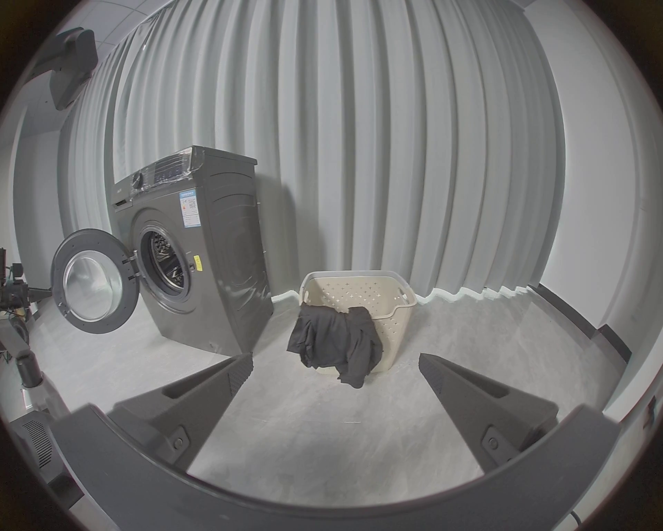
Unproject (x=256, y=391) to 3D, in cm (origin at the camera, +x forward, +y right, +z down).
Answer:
(57.9, -29.8, 49.9)

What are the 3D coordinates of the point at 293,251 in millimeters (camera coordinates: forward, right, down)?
(1071, -235, -80)

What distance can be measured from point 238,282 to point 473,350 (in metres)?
1.149

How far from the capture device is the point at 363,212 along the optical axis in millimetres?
976

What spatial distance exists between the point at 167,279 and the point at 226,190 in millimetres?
535

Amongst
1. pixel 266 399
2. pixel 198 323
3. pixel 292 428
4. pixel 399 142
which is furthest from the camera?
pixel 399 142

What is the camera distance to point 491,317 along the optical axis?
89.5cm

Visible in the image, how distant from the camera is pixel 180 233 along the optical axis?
0.479m

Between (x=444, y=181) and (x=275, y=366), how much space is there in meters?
1.264

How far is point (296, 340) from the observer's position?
53.8cm

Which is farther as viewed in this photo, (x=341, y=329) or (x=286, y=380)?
(x=286, y=380)

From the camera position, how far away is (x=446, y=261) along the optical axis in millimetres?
1088

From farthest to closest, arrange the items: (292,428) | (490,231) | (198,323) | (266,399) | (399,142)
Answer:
1. (490,231)
2. (399,142)
3. (198,323)
4. (266,399)
5. (292,428)

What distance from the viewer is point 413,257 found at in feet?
3.530

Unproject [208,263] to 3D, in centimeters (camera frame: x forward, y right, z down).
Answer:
(51.0, -40.4, -0.5)

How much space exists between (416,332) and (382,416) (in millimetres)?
495

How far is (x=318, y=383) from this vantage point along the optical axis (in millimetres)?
630

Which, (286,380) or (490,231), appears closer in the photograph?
(286,380)

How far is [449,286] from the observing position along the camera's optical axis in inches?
44.54

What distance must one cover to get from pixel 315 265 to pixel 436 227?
77.9 centimetres

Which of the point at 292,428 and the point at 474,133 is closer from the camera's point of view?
the point at 292,428

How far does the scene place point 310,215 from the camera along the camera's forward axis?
1.011m

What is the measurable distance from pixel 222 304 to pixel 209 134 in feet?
3.388
